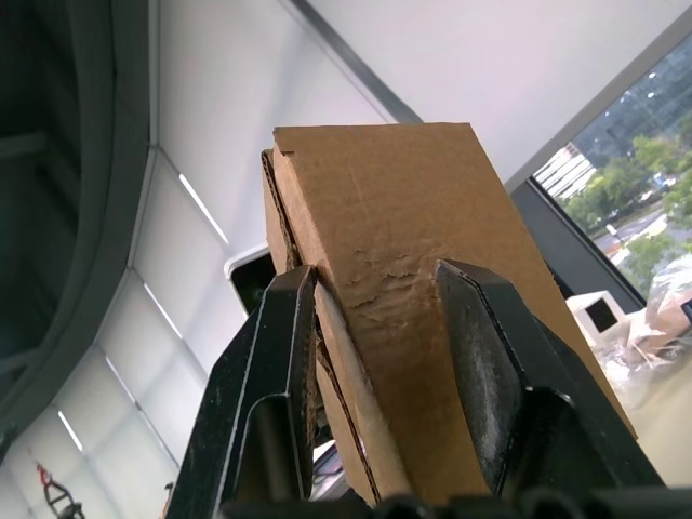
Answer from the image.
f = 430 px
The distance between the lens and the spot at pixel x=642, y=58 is 27.9 inches.
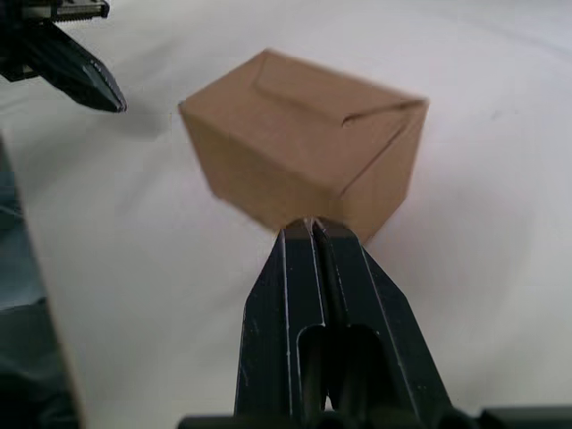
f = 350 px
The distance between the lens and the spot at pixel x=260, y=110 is 6.7 inches.
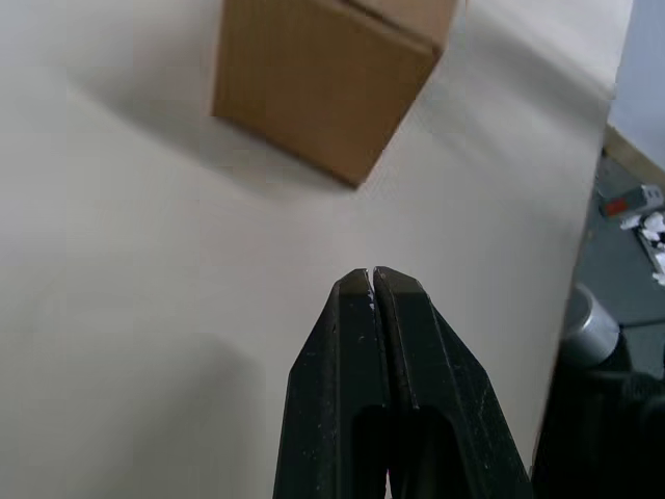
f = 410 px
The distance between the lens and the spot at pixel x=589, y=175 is 10.1 inches.
